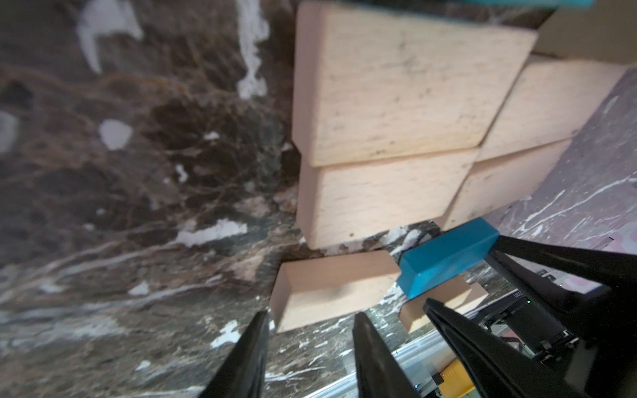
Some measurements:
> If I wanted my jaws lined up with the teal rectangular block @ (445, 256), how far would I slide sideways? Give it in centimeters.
7.6 centimeters right
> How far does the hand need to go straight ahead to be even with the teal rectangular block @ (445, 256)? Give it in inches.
1.4 inches
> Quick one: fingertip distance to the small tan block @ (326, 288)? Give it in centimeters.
1.9 centimeters
